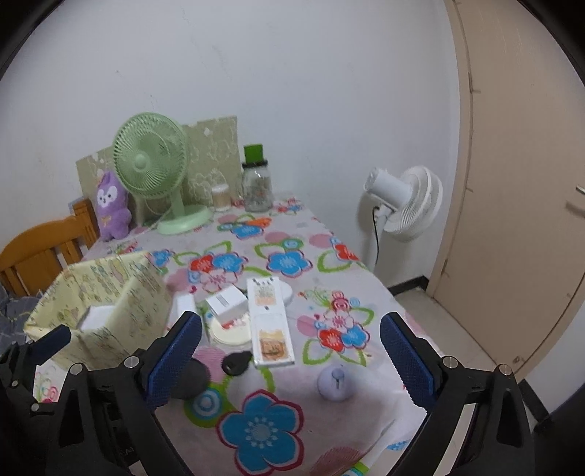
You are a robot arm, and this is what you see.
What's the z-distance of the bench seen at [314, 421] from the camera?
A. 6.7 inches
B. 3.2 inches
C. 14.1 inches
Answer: A
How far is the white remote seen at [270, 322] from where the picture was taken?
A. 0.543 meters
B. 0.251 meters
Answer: B
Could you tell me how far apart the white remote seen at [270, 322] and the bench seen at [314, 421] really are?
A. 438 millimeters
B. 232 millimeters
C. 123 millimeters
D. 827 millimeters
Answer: C
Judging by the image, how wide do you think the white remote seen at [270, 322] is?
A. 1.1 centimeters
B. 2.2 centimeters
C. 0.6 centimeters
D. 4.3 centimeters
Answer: D
